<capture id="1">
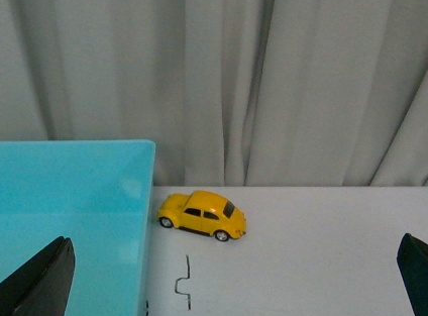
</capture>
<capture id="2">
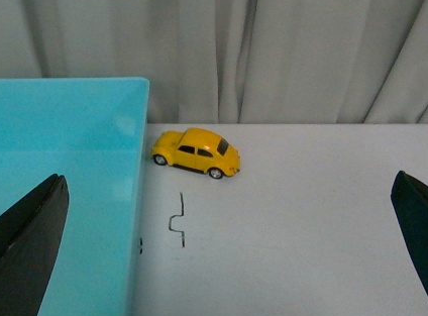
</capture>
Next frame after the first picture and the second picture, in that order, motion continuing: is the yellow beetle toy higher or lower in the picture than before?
Higher

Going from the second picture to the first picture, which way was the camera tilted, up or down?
Up

